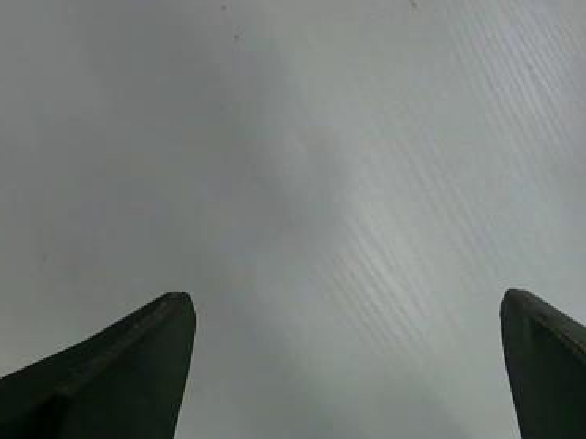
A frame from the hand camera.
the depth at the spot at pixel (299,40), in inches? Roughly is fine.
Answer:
It's roughly 12 inches from the lens.
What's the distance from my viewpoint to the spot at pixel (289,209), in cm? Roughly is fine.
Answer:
Close to 30 centimeters.
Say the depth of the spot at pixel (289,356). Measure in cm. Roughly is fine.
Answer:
Estimated at 32 centimeters.
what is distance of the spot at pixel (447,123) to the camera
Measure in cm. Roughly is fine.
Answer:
30 centimeters from the camera.
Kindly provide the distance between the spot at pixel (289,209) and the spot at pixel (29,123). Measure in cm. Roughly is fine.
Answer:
Straight line: 13 centimeters.
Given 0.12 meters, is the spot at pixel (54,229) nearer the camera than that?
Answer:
no
